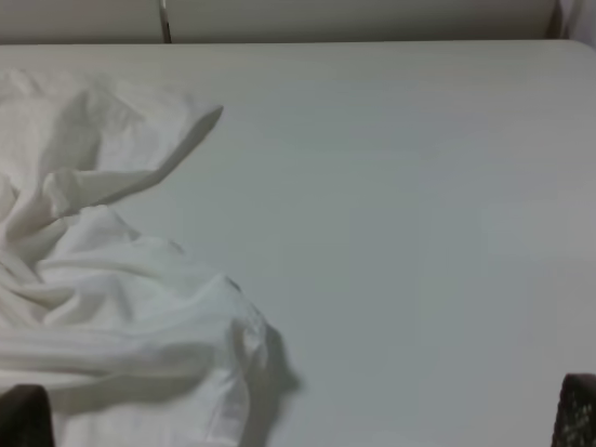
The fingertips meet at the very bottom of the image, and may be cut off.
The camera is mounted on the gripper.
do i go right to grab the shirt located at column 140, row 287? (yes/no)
No
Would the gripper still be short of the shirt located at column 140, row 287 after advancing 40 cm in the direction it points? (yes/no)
No
